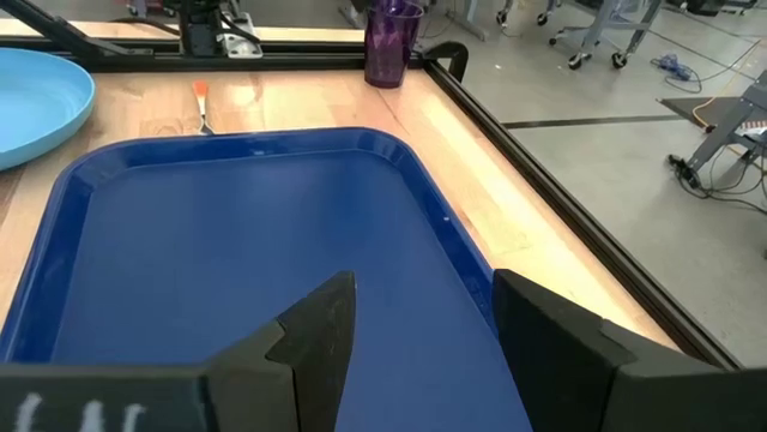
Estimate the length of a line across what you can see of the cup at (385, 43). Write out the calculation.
Physical size ≈ 7.4 cm
Edges: (364, 41), (413, 47)
Size in pixels = √((413 − 364)² + (47 − 41)²) = 49 px
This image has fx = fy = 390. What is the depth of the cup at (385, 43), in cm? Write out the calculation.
Distance = focal length × physical size / size in pixels = 390 × 7.4 / 49 = 58.9 cm
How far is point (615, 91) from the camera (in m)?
2.954
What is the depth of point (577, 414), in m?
0.066
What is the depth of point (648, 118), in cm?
271.3
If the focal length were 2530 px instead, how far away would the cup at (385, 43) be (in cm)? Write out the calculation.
Distance = focal length × physical size / size in pixels = 2530 × 7.4 / 49 = 382.1 cm
